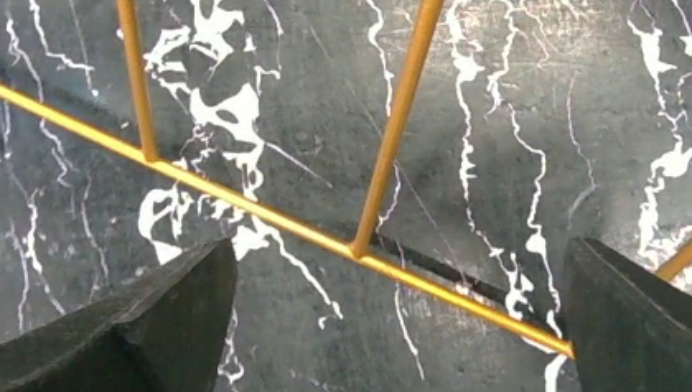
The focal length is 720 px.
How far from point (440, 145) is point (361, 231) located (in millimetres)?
43

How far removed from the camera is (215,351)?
0.461ft

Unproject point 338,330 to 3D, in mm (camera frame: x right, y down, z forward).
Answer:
(-2, 52, 281)

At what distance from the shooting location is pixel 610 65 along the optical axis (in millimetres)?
243

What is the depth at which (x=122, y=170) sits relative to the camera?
29.3cm

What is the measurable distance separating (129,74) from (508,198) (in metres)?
0.155

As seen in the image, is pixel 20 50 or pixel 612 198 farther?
pixel 20 50

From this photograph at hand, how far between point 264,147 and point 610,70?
131 mm

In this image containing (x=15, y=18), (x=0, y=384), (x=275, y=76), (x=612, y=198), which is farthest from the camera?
(x=15, y=18)

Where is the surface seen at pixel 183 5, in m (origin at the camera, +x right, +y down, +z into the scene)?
(-0.062, -0.073, 0.277)

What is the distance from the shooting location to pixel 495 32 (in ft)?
0.824

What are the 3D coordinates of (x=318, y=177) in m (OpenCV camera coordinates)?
(-0.010, -0.008, 0.274)

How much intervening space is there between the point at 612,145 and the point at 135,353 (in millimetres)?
195

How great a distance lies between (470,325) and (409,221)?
45 mm

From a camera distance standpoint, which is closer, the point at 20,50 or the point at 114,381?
the point at 114,381

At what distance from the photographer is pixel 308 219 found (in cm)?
27.8

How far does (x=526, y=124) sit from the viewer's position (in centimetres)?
25.3

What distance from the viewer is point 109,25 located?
0.286m

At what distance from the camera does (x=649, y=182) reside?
24.6cm

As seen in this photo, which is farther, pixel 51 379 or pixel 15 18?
pixel 15 18

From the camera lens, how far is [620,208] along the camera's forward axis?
249 millimetres

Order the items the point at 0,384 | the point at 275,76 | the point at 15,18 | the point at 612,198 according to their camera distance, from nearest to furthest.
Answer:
the point at 0,384, the point at 612,198, the point at 275,76, the point at 15,18
